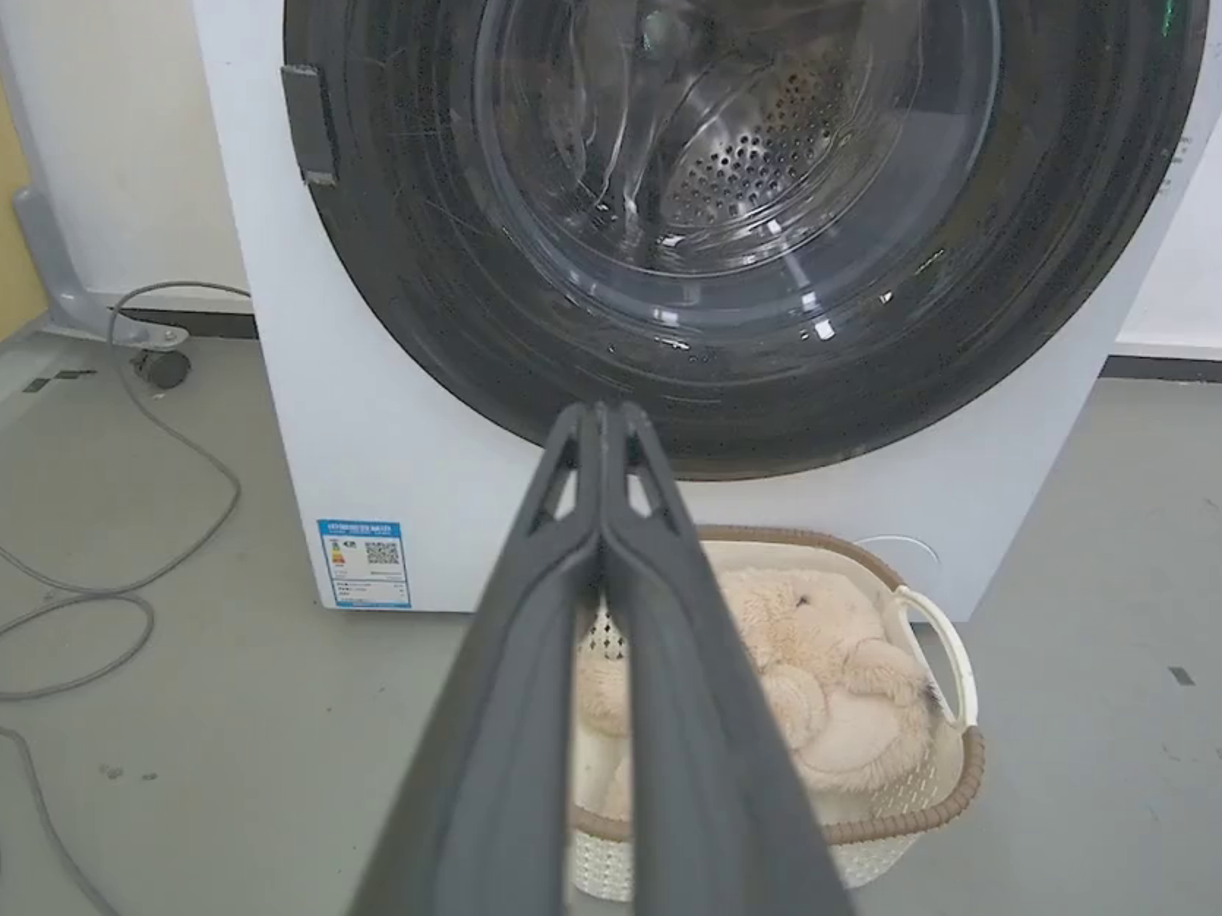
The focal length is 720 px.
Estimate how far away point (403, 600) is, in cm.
64.5
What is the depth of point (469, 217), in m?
0.443
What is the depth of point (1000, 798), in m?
0.571
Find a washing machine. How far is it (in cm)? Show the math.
Pixel: (717, 147)
Endpoints: (242, 246), (1156, 246)
Apparent span = 1156 - 242 = 914 px
True span ≈ 60.3 cm
Distance from the camera = focal length · true span / apparent span = 720 · 60.3 / 914 = 47.5 cm
